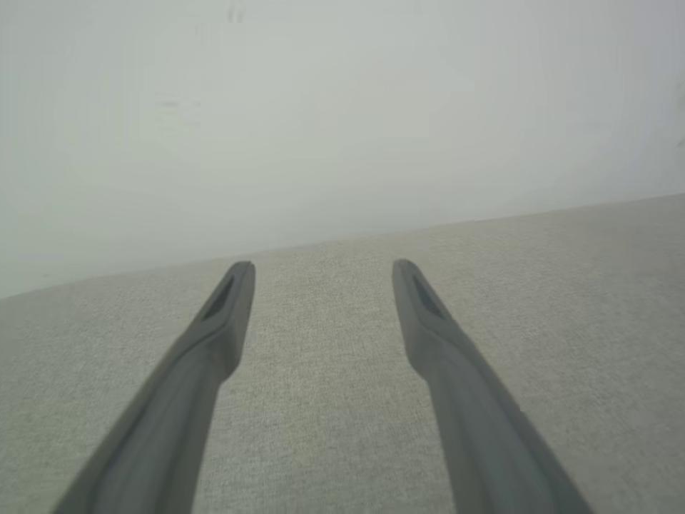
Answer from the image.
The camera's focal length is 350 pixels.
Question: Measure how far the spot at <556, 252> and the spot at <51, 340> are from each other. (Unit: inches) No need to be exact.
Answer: ~19 inches.

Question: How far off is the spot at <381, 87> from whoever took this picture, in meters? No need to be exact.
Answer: ~0.49 meters.

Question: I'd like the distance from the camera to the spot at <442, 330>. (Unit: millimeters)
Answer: ~79 millimeters.

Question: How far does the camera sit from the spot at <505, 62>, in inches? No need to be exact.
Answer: ~19 inches.

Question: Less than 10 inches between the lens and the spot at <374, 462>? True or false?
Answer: True.

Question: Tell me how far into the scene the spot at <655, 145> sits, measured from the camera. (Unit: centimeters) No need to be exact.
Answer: ~59 centimeters.

